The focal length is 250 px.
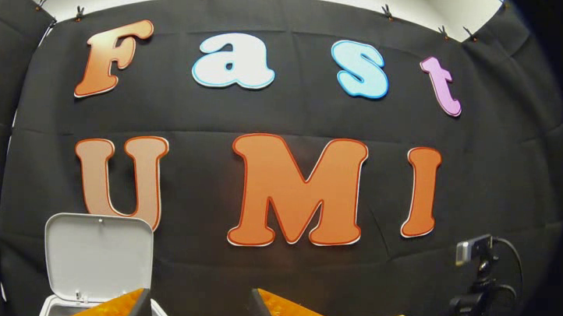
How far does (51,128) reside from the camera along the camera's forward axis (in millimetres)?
576

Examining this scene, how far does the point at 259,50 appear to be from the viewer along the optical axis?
0.78 meters

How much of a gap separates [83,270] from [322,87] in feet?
2.67

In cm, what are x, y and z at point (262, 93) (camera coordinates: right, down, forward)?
(-4.8, -21.9, 72.3)

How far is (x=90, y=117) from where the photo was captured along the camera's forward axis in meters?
0.63

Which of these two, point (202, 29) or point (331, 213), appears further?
point (202, 29)

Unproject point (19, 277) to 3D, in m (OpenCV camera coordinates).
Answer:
(-0.817, 0.470, 0.380)

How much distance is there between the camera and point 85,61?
2.307 feet

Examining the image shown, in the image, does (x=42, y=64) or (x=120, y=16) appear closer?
(x=42, y=64)

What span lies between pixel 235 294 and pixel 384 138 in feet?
2.19

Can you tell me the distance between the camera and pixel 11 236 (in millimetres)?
403

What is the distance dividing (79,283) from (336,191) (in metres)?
0.66

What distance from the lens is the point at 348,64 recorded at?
76.5 cm

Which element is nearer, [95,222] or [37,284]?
[95,222]

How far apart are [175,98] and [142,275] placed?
572 mm

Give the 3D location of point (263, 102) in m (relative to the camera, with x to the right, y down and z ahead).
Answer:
(-0.047, -0.183, 0.714)

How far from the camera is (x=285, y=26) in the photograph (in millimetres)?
809

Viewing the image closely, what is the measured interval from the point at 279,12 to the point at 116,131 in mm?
783

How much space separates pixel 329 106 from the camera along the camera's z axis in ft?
2.41

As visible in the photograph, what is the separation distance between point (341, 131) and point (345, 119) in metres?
0.04

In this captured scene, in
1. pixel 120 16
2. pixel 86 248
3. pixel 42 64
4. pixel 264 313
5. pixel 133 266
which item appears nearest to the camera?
pixel 264 313

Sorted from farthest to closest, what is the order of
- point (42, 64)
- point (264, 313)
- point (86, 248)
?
point (42, 64)
point (86, 248)
point (264, 313)

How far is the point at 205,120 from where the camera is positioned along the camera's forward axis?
67.2cm
